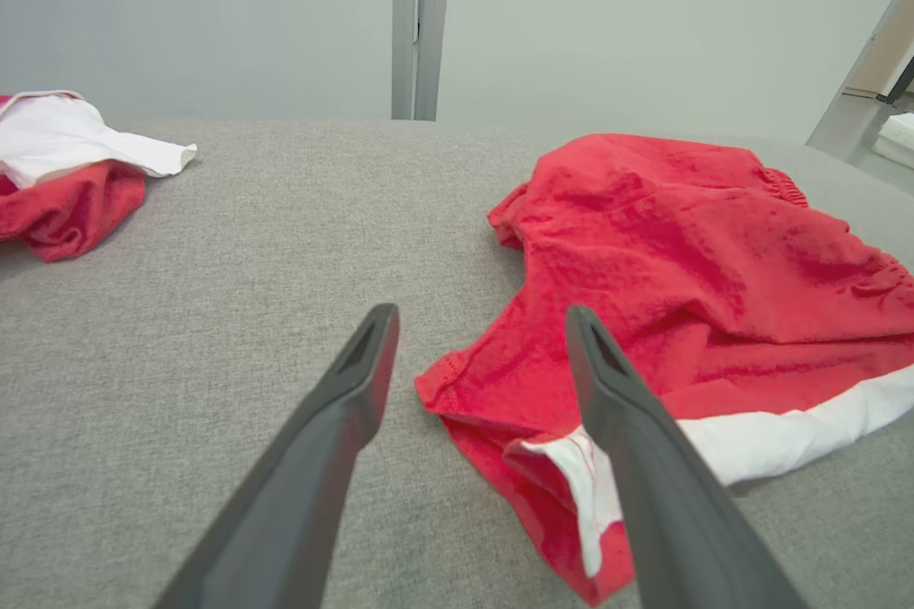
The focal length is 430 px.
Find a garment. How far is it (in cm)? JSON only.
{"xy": [785, 334], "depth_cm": 21.9}
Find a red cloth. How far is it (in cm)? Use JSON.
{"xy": [59, 215], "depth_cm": 19.8}
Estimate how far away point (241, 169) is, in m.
0.291
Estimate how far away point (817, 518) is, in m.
0.179
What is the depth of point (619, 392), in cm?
7.9
